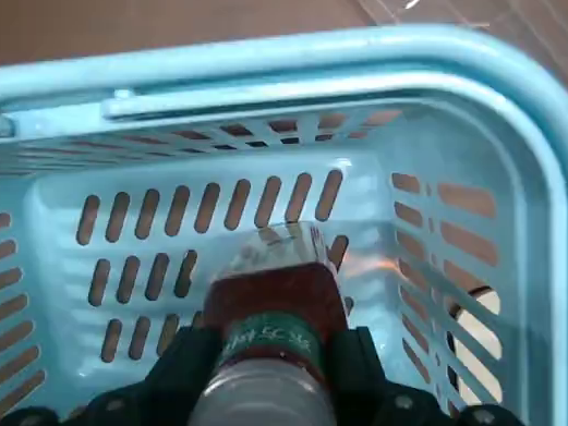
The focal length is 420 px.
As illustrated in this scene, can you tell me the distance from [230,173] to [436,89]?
19.9 cm

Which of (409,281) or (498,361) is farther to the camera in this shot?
(409,281)

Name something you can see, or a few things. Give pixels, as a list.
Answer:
- Oriental Leaf (272, 302)

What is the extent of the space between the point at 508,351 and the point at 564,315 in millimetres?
33

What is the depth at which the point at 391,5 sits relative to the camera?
27.8 cm

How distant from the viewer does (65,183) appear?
0.304m

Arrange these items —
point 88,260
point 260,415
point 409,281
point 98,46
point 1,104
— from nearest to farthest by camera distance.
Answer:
point 260,415, point 1,104, point 409,281, point 98,46, point 88,260

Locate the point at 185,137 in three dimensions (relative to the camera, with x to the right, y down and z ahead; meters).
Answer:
(-0.041, -0.032, 0.180)

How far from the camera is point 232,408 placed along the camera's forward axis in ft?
0.340

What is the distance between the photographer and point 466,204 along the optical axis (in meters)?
0.173

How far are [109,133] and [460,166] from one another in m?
0.131

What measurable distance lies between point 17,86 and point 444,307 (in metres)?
0.201

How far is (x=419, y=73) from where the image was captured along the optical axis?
0.378 feet

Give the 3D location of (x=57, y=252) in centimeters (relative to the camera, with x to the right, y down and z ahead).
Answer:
(-16.5, 2.9, 31.2)

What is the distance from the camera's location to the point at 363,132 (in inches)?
9.61

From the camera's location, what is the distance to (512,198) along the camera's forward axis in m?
0.137

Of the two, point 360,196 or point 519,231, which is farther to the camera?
point 360,196

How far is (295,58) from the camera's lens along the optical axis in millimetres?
115
